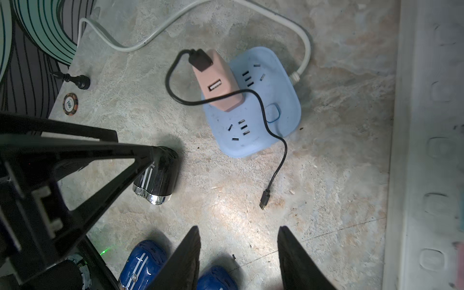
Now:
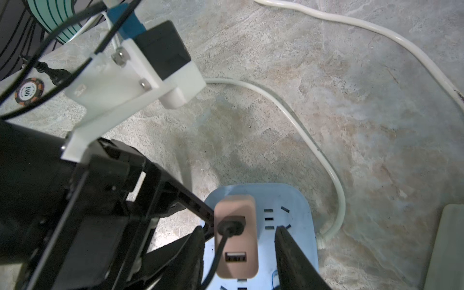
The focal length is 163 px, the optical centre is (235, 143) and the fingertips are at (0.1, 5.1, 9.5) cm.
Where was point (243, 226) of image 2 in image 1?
[210, 61]
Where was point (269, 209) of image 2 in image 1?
[246, 72]
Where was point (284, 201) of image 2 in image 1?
[254, 60]
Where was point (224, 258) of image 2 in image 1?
[208, 89]
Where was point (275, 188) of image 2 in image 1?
[245, 55]
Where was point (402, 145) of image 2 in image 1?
out of view
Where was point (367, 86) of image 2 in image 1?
out of view
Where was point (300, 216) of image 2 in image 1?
[269, 63]
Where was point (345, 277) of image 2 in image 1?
[329, 99]
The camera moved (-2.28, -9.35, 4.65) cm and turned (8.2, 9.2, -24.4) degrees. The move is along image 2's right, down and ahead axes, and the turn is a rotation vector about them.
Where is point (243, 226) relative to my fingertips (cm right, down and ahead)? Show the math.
Same point in image 1: (210, 61)
Lens distortion: small, but non-square pixels can throw off triangulation
Depth ≈ 9.1 cm
Right of the camera ≈ 0.4 cm
Down from the camera ≈ 4.3 cm
From the fingertips = (right, down, depth) - fingertips = (0.4, 4.3, 9.1) - (0.1, 5.1, 9.5) = (0.3, -0.8, -0.4) cm
Is that point where the fingertips would close? yes
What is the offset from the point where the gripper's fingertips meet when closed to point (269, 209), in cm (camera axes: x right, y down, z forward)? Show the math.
Same point in image 1: (246, 72)
Lens distortion: small, but non-square pixels can throw off triangulation
Depth ≈ 13.8 cm
Right of the camera ≈ 2.9 cm
Down from the camera ≈ 5.2 cm
From the fingertips = (right, down, depth) - fingertips = (2.9, 5.2, 13.8) - (0.1, 5.1, 9.5) = (2.8, 0.1, 4.3) cm
Is that point where the fingertips would close? no
